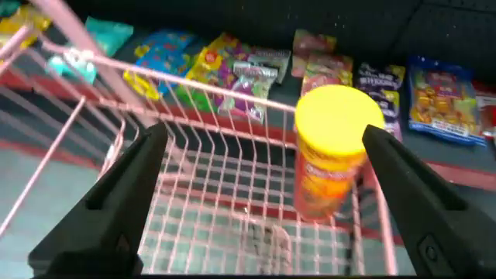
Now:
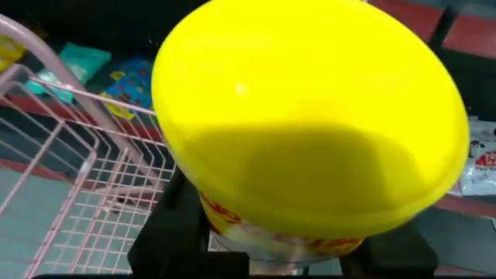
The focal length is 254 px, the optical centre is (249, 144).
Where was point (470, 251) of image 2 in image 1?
out of view
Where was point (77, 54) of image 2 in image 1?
[98, 29]
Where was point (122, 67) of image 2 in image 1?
[146, 41]
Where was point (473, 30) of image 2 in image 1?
out of view
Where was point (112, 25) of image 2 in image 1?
out of view
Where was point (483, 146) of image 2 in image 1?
out of view
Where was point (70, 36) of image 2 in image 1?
[91, 10]
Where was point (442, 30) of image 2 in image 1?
out of view
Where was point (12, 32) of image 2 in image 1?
out of view
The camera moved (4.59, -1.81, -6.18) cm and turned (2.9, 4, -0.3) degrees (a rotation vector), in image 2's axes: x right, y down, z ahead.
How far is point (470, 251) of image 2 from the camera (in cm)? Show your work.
In image 1: out of view, so can't triangulate
Estimated depth ≈ 103.1 cm
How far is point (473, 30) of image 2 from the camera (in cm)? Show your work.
In image 1: out of view, so can't triangulate
Estimated depth ≈ 31.1 cm
